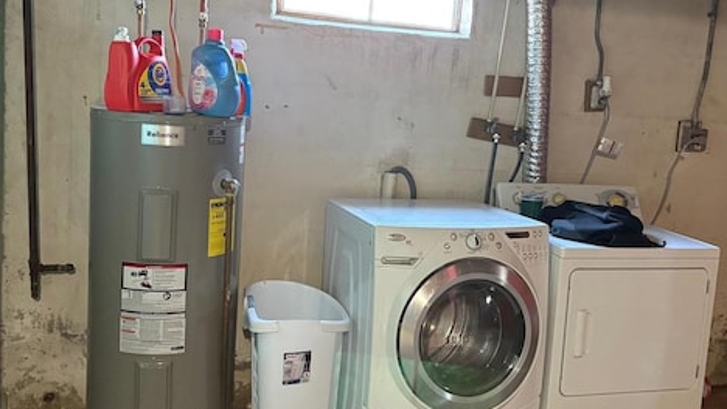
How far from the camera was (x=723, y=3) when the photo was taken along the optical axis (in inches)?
125

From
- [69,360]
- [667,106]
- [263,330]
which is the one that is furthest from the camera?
[667,106]

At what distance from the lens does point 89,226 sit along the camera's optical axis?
241cm

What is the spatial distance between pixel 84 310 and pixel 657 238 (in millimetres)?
2068

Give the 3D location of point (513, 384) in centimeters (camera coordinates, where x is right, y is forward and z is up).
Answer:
(48, 235, -58)

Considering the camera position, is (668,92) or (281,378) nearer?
(281,378)

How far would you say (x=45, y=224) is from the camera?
2.59m

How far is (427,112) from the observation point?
2909 millimetres

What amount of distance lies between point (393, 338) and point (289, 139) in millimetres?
918

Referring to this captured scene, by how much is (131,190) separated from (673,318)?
1.82m

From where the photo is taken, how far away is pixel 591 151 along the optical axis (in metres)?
3.12

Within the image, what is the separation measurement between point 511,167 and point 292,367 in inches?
51.4

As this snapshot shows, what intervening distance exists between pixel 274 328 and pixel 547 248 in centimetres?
91

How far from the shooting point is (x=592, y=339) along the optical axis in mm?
2438

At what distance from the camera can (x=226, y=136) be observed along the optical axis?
221 centimetres

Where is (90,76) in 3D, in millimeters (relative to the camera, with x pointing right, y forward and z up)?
(-926, 2551, 434)

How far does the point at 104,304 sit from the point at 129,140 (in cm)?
50

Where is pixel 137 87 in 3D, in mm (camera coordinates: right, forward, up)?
(-637, 2110, 330)

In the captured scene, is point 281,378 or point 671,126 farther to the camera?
point 671,126

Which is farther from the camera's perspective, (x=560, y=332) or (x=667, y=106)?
(x=667, y=106)

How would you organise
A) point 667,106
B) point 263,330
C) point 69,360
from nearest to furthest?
point 263,330 < point 69,360 < point 667,106

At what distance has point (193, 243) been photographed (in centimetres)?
220

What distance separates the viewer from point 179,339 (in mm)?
2236
